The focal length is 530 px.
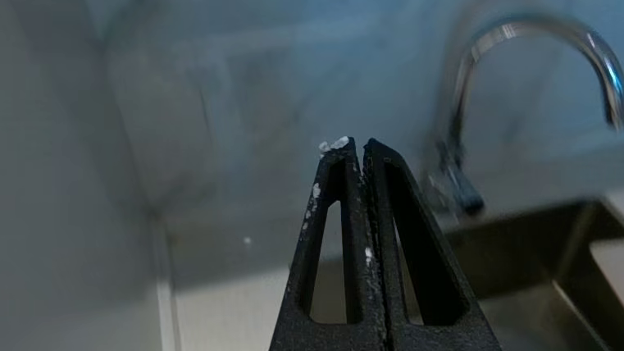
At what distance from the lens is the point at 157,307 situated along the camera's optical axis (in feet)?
2.081

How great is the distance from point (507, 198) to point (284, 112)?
0.386 m

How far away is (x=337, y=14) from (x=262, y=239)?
33.6cm

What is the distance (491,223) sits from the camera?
2.674ft

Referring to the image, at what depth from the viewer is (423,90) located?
2.499ft

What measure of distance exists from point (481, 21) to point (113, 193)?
1.695 ft

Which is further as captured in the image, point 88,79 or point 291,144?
point 291,144

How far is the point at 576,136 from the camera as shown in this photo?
0.906 meters

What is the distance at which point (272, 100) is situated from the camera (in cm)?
70.3

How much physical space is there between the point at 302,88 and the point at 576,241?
0.545 metres

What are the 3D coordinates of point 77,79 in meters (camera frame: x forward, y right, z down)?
(0.512, -0.224, -0.092)

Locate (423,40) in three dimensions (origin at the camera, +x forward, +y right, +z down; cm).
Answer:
(71.1, 14.8, -17.9)

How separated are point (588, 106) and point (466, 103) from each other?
0.938ft

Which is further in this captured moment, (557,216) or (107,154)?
(557,216)

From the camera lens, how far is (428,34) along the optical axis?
709 mm

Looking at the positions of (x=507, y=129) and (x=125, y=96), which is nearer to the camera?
(x=125, y=96)

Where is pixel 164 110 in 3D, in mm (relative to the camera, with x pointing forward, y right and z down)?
(666, -184, -81)

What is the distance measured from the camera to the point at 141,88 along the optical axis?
64.0 centimetres

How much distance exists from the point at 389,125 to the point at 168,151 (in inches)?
12.39

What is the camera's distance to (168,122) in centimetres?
67.7

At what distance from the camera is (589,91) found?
0.850 m
